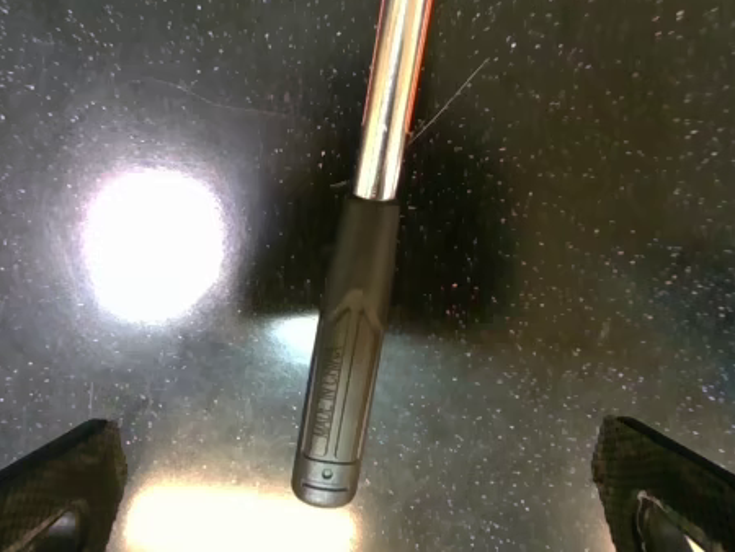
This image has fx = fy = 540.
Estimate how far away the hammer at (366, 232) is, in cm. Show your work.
Actual span ≈ 1.3 cm
Opposite edges: (339, 228), (395, 238)
Span in the image = √((395 - 339)² + (238 - 228)²) = 57 px
Depth = focal length · actual span / span in the image = 540 · 1.3 / 57 = 12.3 cm
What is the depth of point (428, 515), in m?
0.147
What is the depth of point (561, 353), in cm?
13.5
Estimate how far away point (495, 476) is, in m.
0.144
